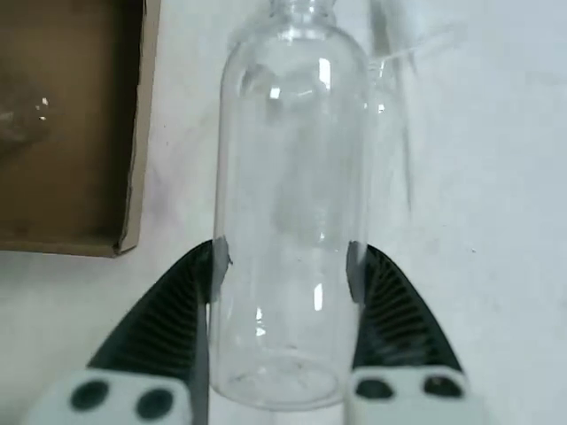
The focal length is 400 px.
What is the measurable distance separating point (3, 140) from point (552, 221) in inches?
14.10

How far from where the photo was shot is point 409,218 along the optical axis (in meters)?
0.268

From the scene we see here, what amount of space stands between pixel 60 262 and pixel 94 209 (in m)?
0.037

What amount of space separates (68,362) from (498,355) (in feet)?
0.893

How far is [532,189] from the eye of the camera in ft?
0.930

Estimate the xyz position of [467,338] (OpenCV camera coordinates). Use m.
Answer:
(0.117, 0.085, 0.270)

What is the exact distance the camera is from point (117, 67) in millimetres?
244

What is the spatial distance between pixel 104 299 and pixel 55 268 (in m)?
0.035

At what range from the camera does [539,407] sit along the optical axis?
0.276 metres

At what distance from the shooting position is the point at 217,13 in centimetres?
25.9

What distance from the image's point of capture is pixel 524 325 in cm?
27.7

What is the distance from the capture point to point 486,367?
0.889ft

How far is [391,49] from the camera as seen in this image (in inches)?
10.76

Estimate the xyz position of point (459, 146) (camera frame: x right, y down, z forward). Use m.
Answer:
(0.115, -0.046, 0.277)

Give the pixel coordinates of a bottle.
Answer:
(292, 134)
